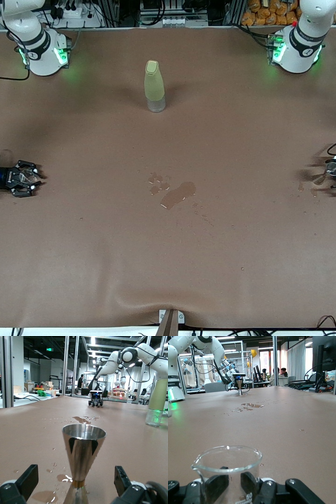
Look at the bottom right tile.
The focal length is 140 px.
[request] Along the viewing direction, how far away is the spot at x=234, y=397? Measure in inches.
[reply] about 38.7in
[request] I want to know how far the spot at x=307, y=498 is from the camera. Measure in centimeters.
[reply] about 8.8cm
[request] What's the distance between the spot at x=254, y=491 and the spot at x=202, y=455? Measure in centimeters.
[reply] about 6.8cm
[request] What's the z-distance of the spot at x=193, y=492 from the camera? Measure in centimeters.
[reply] about 10.1cm
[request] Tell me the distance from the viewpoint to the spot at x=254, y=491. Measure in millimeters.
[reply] about 95mm
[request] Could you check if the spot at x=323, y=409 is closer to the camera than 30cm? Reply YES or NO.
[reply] NO
